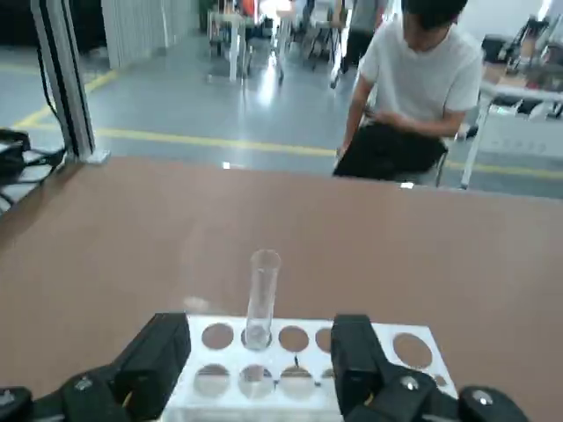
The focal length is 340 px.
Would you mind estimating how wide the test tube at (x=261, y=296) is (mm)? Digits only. 17
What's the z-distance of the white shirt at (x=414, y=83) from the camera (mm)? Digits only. 1343
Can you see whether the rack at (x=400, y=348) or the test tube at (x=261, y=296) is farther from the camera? rack
